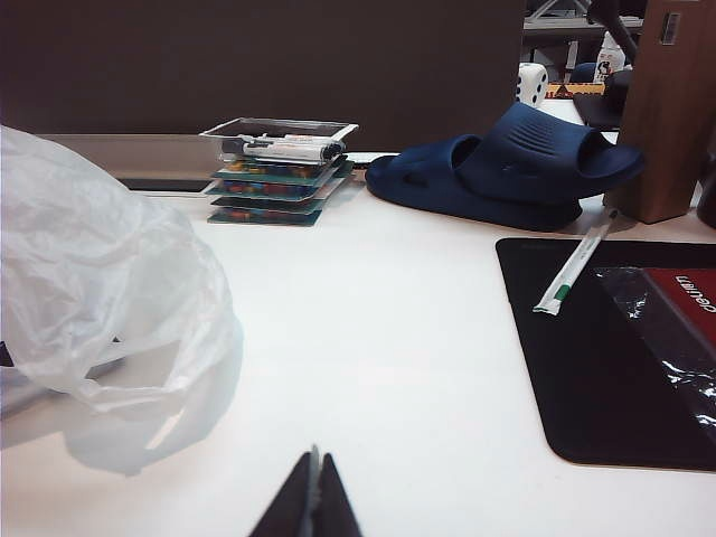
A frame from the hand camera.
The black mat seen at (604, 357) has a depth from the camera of 14.0 inches.
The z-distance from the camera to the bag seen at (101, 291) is 11.5 inches.
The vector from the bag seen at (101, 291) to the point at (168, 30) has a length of 21.8 inches.
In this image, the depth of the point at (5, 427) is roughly 12.5 inches.
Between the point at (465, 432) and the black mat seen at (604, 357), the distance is 4.9 inches.
